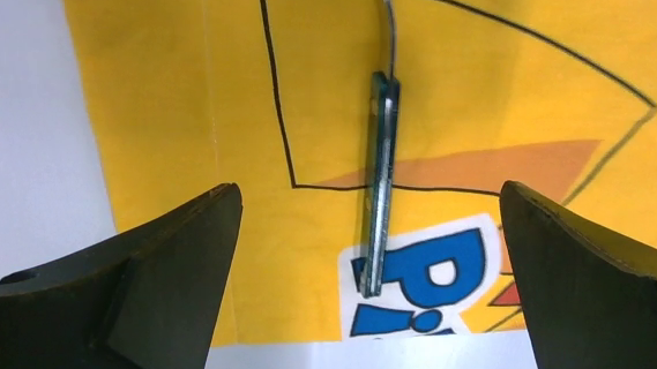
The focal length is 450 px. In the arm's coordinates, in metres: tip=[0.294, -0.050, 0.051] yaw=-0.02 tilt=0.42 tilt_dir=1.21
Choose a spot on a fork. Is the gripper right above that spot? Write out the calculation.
Fork: pixel (383, 152)
Where the gripper would land: (356, 142)
Offset right in the picture ≈ 0.010 m
Offset up in the picture ≈ -0.001 m
Picture right, in the arm's axes = (cos(yaw), sin(yaw)) = (cos(-0.02), sin(-0.02)) = (1.000, -0.020)
Picture up, in the arm's axes = (-sin(yaw), cos(yaw)) = (0.020, 1.000)
Move = offset right × picture right + offset up × picture up = 0.010 × (1.000, -0.020) + (-0.001) × (0.020, 1.000) = (0.010, -0.001) m
New position = tip + move = (0.294, -0.050) + (0.010, -0.001) = (0.304, -0.051) m
Distance to move = √(0.010² + (-0.001)²) = 0.010 m
Lined up (within 0.02 m)? 0.010 < 0.02, so yes
